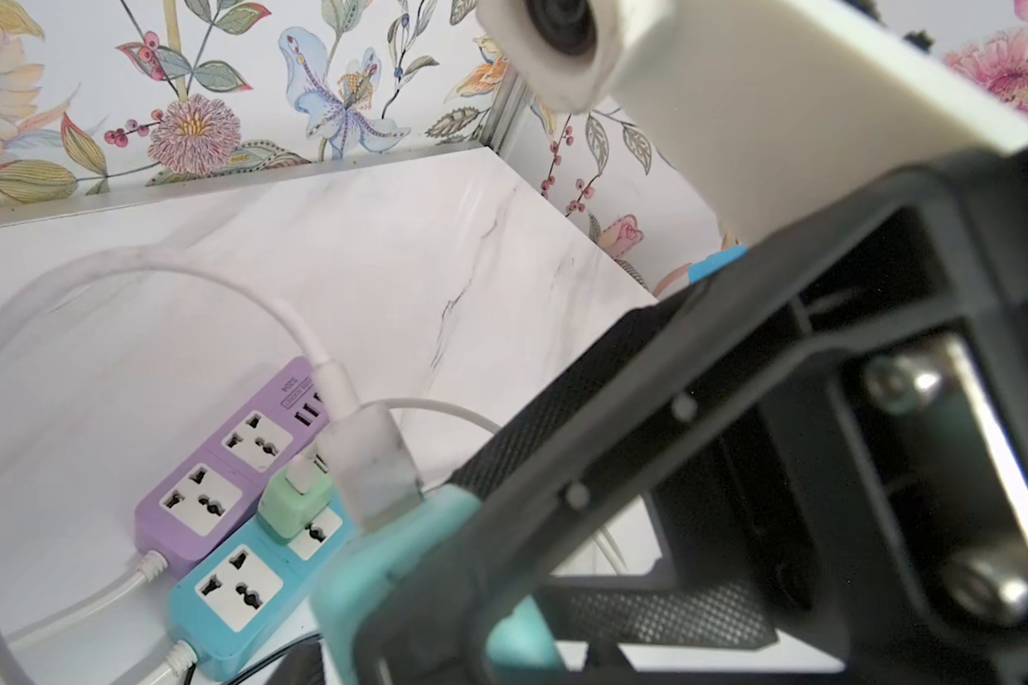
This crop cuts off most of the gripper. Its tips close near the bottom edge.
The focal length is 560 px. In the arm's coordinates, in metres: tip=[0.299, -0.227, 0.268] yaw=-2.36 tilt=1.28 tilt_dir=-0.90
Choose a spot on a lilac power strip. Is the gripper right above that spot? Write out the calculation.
Lilac power strip: at (201, 501)
Where the gripper would land: (457, 674)
Offset right in the picture: about -0.078 m
Offset up in the picture: about 0.148 m
Picture right, in the arm's axes = (cos(yaw), sin(yaw)) = (cos(-2.36), sin(-2.36)) = (-0.710, -0.704)
Picture up, in the arm's axes = (-sin(yaw), cos(yaw)) = (0.704, -0.710)
Move = offset right * picture right + offset up * picture up = -0.078 * (-0.710, -0.704) + 0.148 * (0.704, -0.710) = (0.160, -0.050) m
New position = tip + move = (0.299, -0.227) + (0.160, -0.050) = (0.459, -0.277) m
Length of the move = sqrt(0.160^2 + (-0.050)^2) = 0.168 m
Lined up (within 0.02 m)? 0.168 >= 0.02, so no
